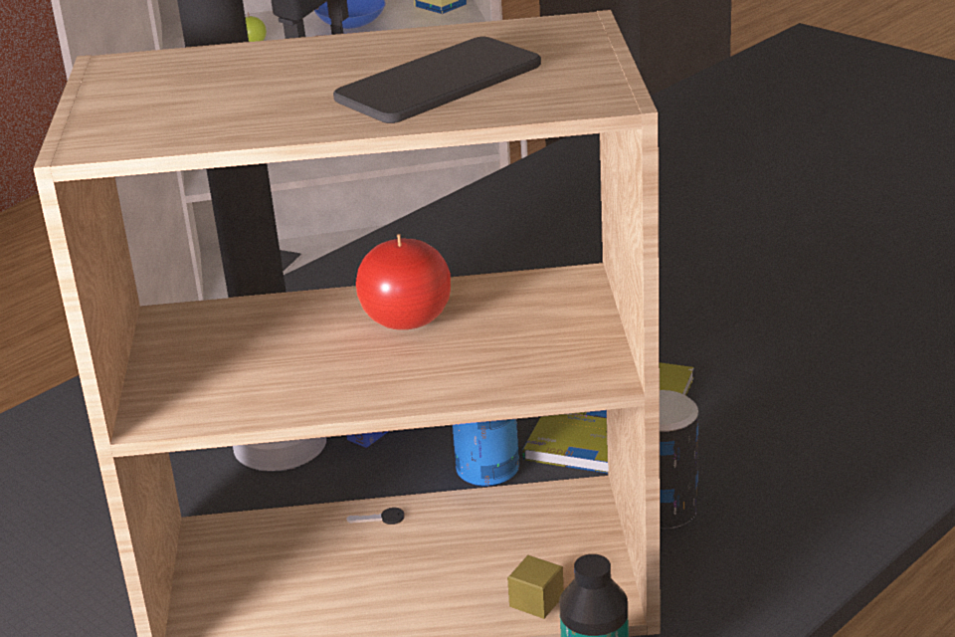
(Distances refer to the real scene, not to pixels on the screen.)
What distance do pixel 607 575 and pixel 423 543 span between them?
27.5 cm

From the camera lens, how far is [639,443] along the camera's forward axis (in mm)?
1330

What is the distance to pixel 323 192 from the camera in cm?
344.8

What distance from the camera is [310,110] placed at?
119.2cm

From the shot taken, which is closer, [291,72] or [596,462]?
[291,72]

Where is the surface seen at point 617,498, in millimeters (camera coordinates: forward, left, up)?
(1526, -135, -173)

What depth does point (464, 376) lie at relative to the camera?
4.293 feet

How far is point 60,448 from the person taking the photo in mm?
1708

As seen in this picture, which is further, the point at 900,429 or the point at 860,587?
the point at 900,429

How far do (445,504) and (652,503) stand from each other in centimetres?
29.7

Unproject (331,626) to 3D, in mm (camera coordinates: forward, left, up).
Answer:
(1415, 130, -275)

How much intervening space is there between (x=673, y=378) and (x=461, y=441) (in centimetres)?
28.0

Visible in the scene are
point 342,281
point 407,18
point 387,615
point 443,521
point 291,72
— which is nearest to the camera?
point 291,72

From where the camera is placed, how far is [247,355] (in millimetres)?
1359

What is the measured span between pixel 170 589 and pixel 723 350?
0.69m

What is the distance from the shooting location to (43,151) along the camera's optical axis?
1.16 m

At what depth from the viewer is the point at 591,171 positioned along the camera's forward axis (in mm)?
2226
